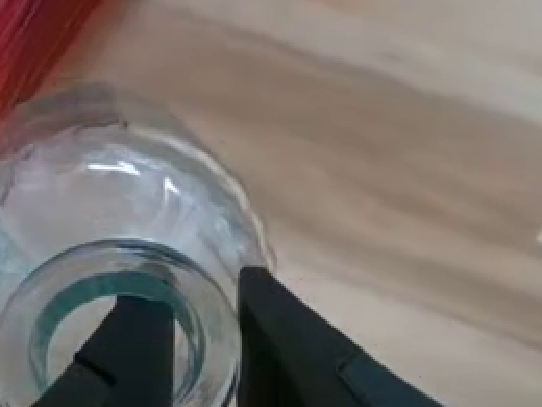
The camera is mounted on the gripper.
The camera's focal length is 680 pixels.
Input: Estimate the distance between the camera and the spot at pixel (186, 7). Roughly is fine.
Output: 208 millimeters
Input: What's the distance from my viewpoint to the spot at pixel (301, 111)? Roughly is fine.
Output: 215 millimeters
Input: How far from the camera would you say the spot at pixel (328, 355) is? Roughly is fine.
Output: 79 millimeters
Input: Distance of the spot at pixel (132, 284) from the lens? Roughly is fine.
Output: 95 millimeters
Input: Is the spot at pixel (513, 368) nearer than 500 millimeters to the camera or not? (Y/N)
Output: Y
